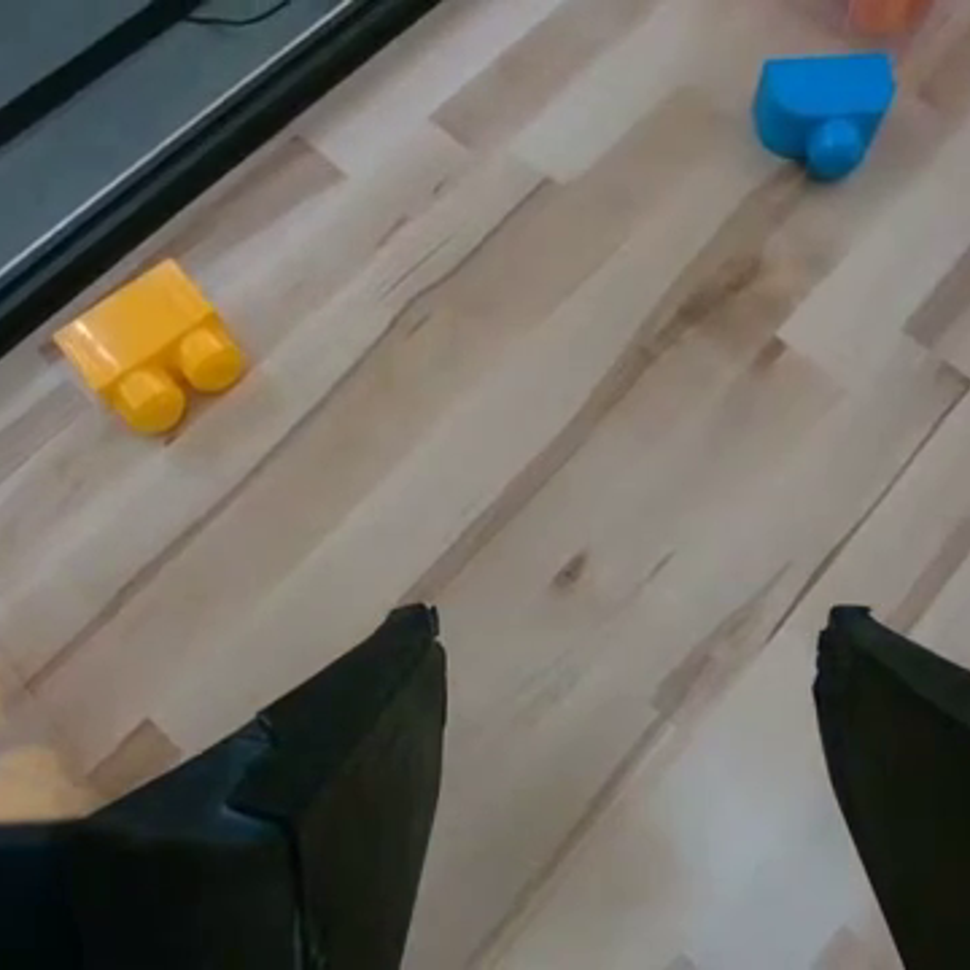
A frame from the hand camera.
- Looking at the image, is the yellow block located at [149, 343] situated on the gripper's left or right?
- left
- Distance from the end of the fingers to the blue block located at [823, 109], please.
- 40.2 cm
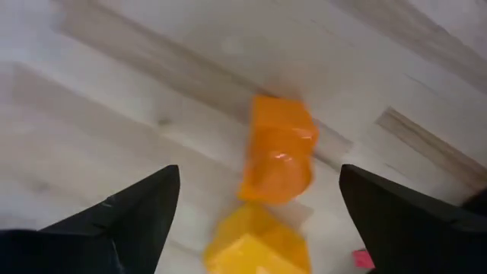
- Distance from the end of the fingers to the small orange block located at [278, 155], please.
- 1.1 cm
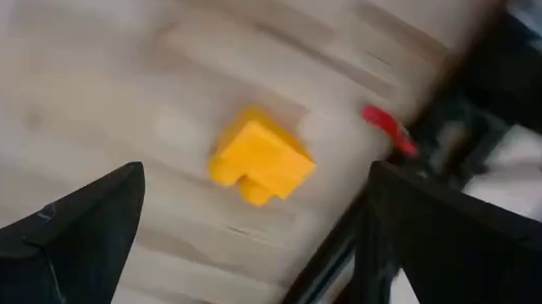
- Distance from the end of the fingers to the red clamp, please.
- 20.3 cm
